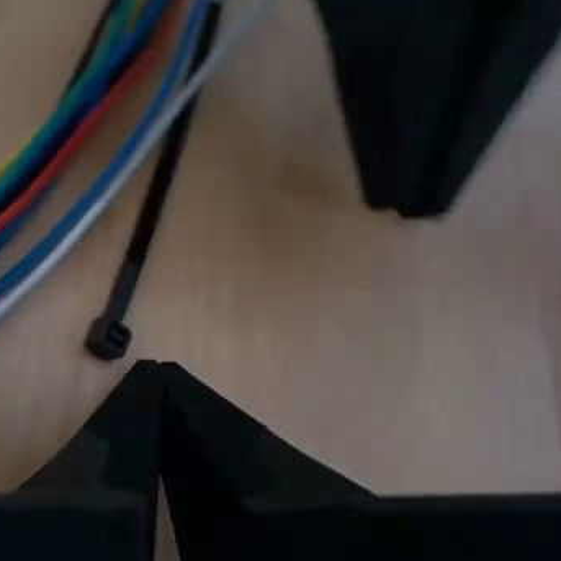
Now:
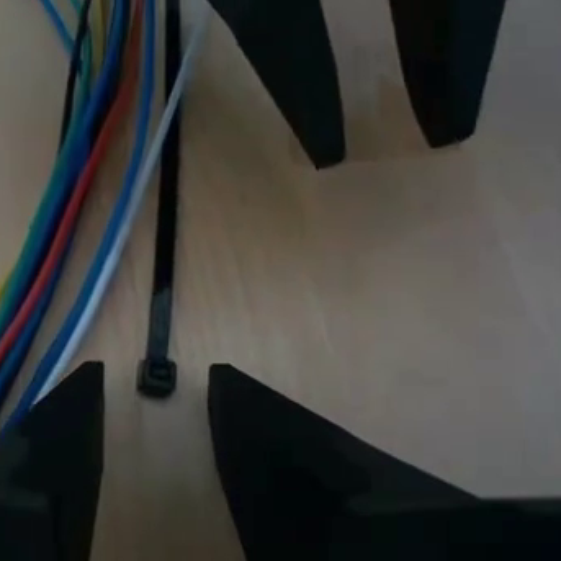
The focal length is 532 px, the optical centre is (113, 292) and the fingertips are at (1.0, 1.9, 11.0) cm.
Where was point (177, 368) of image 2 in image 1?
[131, 338]
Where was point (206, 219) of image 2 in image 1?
[193, 207]
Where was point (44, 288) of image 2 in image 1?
[23, 209]
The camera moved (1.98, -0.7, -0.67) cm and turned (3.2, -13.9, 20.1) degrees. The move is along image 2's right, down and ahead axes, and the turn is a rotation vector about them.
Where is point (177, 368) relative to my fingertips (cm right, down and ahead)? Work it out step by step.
Same point in image 1: (131, 338)
Lens distortion: small
Corrected for the turn = (131, 338) rotated by (-3.2, 13.9, -20.1) degrees = (283, 338)
Disparity in x = 283 - 177 = 106 px
Pixels from centre = 283 - 113 = 170 px
Depth = (focal length * move right - pixels from centre * move ahead) / disparity = (532 * 1.98 - 170 * (-0.67)) / 106 = (1053.36 - (-113.9)) / 106 = 1167.26 / 106 = 11.0 cm
Right of the camera = (x - centre x) * depth / focal length = (177 - 113) * 11.0 / 532 = 1.3 cm
Down from the camera = (y - centre y) * depth / focal length = (368 - 292) * 11.0 / 532 = 1.6 cm
From the fingertips = (right, down, depth) - fingertips = (1.3, 1.6, 11.0) - (1.0, 1.9, 11.0) = (0.3, -0.3, 0.0) cm
Is that point where the fingertips would close? yes
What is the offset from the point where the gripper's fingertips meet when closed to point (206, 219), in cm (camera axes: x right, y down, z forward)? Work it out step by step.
Same point in image 1: (193, 207)
Lens distortion: small
Corrected for the turn = (193, 207) rotated by (-3.2, 13.9, -20.1) degrees = (297, 186)
Disparity in x = 297 - 206 = 91 px
Pixels from centre = 297 - 113 = 184 px
Depth = (focal length * move right - pixels from centre * move ahead) / disparity = (532 * 1.98 - 184 * (-0.67)) / 91 = (1053.36 - (-123.28)) / 91 = 1176.64 / 91 = 12.9 cm
Right of the camera = (x - centre x) * depth / focal length = (206 - 113) * 12.9 / 532 = 2.3 cm
Down from the camera = (y - centre y) * depth / focal length = (219 - 292) * 12.9 / 532 = -1.8 cm
From the fingertips = (right, down, depth) - fingertips = (2.3, -1.8, 12.9) - (1.0, 1.9, 11.0) = (1.3, -3.7, 1.9) cm
Is that point where the fingertips would close? no
